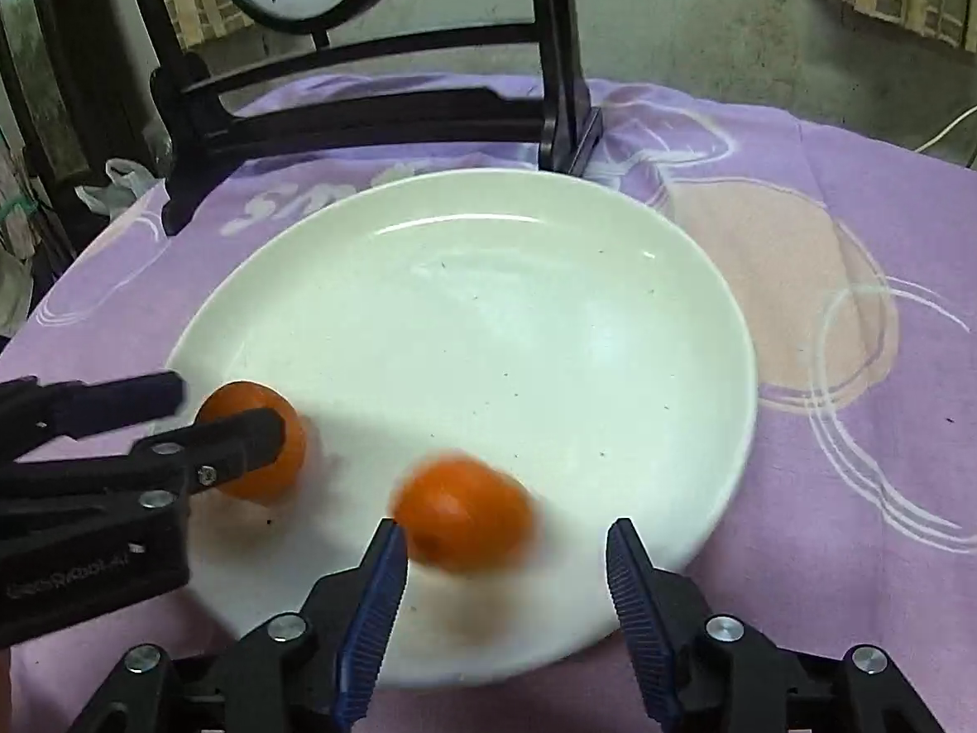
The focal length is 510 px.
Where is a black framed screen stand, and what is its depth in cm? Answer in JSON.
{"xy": [208, 139], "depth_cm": 36.5}
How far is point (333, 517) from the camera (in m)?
0.183
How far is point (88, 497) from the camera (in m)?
0.076
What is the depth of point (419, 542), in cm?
14.5
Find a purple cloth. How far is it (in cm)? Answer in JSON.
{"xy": [884, 366], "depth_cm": 18.6}
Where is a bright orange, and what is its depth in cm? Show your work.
Position in the image: (466, 516)
Edges: (441, 568), (484, 463)
Apparent size = sqrt((484 - 441)^2 + (568 - 463)^2) = 113 px
True size ≈ 3.4 cm
Depth = focal length * true size / apparent size = 510 * 3.4 / 113 = 15.3 cm
